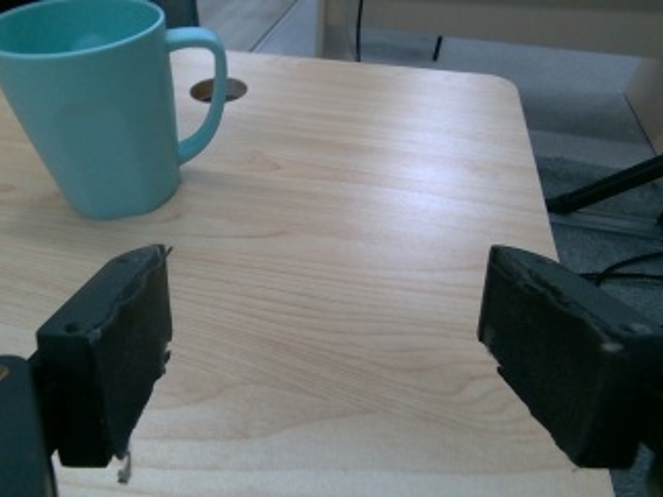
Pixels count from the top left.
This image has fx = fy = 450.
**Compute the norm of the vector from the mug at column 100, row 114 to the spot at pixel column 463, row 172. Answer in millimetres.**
About 222 millimetres apart.

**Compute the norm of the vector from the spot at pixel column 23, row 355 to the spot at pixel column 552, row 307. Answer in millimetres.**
About 211 millimetres apart.

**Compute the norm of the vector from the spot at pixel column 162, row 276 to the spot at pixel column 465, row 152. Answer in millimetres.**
About 278 millimetres apart.

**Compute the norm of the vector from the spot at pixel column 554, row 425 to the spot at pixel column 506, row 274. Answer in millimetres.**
About 27 millimetres apart.

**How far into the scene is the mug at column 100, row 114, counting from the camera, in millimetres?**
That's 206 millimetres.

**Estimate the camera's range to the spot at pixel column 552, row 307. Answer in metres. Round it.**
Its depth is about 0.08 metres.

